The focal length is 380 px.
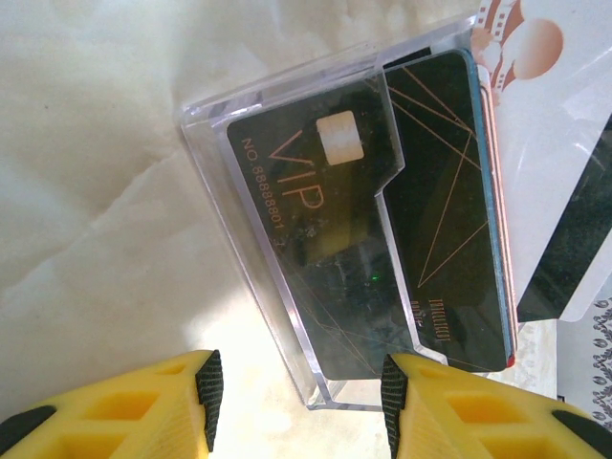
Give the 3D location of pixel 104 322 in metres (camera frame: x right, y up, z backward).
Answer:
(-0.042, -0.020, -0.081)

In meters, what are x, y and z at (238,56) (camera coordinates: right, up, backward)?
(-0.017, 0.049, -0.104)

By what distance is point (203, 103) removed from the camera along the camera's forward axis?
0.318 feet

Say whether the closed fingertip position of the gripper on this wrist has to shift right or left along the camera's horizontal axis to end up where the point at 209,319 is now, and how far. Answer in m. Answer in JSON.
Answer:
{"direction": "left", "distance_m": 0.025}

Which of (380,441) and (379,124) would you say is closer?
(379,124)

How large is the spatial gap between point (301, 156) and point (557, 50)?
6.5 cm

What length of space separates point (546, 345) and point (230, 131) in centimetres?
50.7

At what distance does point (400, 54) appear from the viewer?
7.6 centimetres

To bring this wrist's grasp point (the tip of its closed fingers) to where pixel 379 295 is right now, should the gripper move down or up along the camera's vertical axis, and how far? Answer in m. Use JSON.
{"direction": "up", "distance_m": 0.018}

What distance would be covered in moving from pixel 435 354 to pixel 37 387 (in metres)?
0.095

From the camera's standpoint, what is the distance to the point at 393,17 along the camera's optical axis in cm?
16.2

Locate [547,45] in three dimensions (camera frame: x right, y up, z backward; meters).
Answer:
(0.058, 0.044, -0.087)

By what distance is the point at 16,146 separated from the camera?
0.069m

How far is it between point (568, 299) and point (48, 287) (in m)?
0.142

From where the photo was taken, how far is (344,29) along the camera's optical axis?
13.8 cm

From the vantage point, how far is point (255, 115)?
85 millimetres

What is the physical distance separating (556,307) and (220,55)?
0.417 ft

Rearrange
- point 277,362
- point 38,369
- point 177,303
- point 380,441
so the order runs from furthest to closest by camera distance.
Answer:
point 380,441, point 277,362, point 177,303, point 38,369

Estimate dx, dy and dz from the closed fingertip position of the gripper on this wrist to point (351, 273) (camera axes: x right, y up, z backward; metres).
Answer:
(0.013, 0.024, -0.004)

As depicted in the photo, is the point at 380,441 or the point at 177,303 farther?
the point at 380,441

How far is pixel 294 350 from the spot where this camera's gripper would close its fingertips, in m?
0.033

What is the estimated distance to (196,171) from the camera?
9.6 cm

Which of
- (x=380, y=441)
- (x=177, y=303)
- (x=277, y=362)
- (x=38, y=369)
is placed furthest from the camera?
(x=380, y=441)

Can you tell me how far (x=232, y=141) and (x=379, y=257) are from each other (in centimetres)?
4.5

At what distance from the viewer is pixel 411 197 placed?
0.280 feet

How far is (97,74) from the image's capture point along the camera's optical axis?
0.256ft
